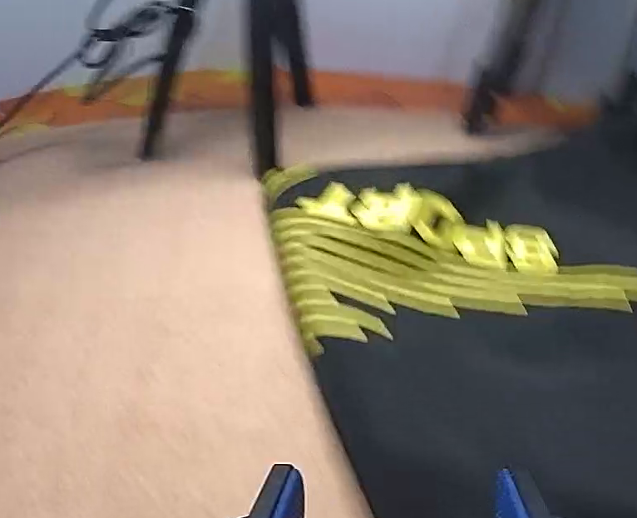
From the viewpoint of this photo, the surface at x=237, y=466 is 16 centimetres away.
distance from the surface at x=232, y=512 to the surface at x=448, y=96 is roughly 36 centimetres
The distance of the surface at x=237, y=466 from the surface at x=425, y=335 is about 8 centimetres.
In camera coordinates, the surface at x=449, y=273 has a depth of 22 centimetres.
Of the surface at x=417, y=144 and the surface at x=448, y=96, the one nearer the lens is the surface at x=417, y=144.
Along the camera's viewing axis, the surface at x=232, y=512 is 14 centimetres out.
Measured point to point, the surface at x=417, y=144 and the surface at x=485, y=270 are 13 centimetres apart.
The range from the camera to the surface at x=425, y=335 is 19 centimetres.
